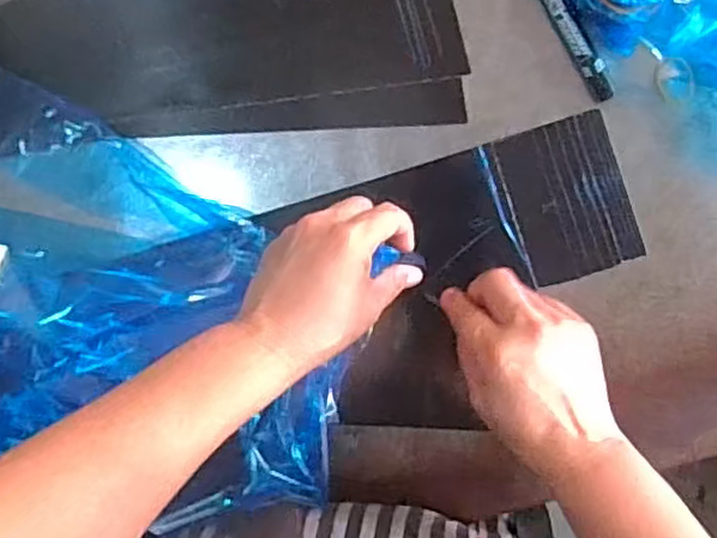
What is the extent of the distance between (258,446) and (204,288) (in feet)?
0.336

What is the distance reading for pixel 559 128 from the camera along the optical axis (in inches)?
18.62

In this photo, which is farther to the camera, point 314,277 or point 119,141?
point 119,141

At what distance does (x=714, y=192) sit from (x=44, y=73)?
46.0 cm

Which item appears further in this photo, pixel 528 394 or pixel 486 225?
pixel 486 225

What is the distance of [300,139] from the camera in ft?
1.633

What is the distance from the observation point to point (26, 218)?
0.508 meters

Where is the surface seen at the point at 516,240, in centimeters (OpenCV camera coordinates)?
(10.8, -2.0, 47.7)

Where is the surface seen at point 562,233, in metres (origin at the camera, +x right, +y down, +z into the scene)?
(0.141, -0.025, 0.478)

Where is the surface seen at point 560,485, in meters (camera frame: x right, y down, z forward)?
(0.110, 0.115, 0.388)

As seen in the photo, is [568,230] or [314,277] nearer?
[314,277]

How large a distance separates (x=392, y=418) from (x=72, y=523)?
21.4 cm

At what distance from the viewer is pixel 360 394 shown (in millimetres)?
501

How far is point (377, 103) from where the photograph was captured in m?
0.487

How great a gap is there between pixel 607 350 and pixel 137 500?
0.298 meters

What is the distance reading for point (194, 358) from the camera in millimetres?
399

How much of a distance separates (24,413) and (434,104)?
30.8 centimetres

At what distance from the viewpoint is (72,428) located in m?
0.373

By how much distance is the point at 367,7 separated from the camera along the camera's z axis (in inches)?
18.93

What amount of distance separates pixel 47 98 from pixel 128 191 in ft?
0.280

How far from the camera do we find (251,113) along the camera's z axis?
0.502 meters
